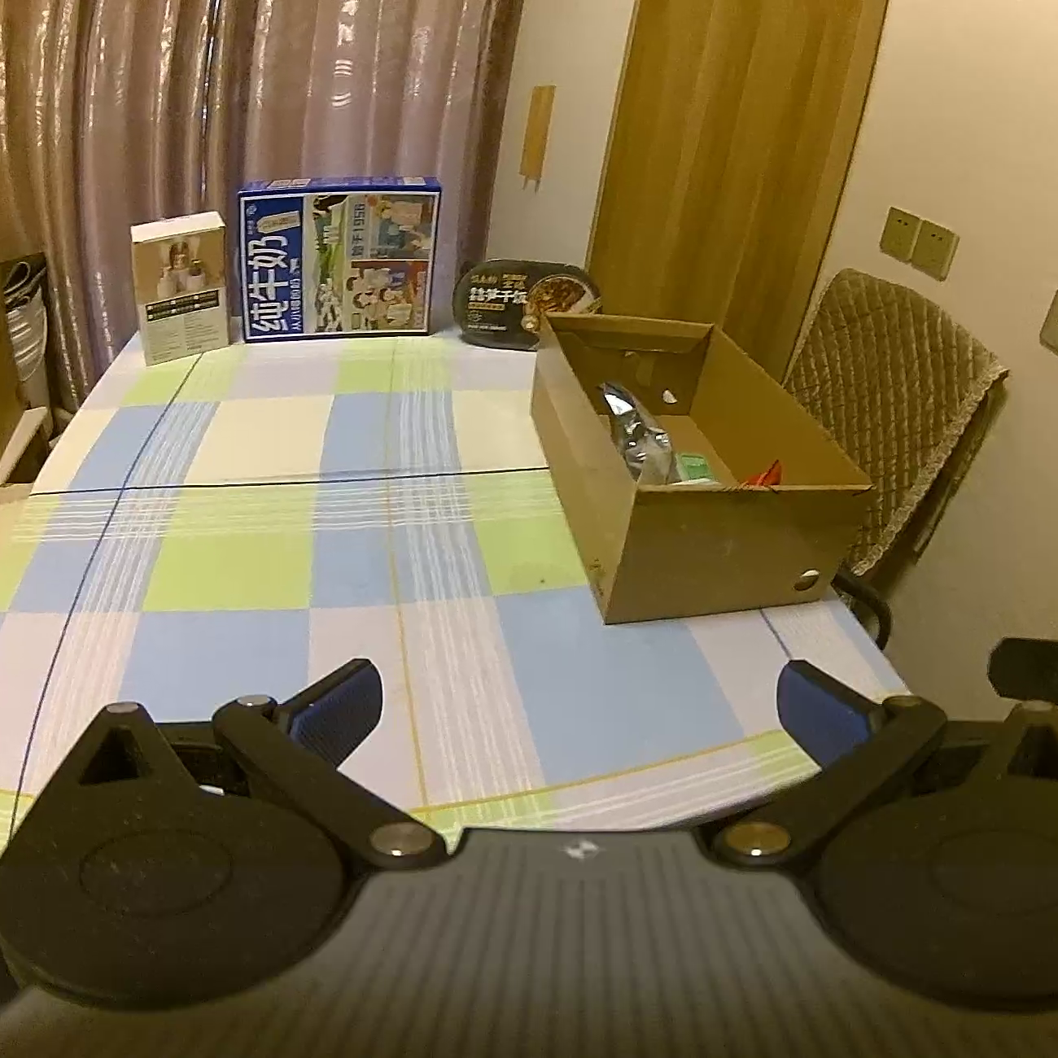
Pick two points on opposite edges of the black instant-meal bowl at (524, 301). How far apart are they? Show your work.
Physical size ~ 20.2 cm
Edge pixels: (453, 300), (594, 310)
Size in pixels = sqrt((594 - 453)**2 + (310 - 300)**2) = 141 px
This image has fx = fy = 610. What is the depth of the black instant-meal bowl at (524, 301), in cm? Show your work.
Depth = focal length * physical size / size in pixels = 610 * 20.2 / 141 = 87.4 cm
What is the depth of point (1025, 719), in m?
0.075
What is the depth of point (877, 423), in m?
0.941
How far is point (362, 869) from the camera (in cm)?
5.6
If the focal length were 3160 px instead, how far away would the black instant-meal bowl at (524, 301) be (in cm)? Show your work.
Depth = focal length * physical size / size in pixels = 3160 * 20.2 / 141 = 452.7 cm
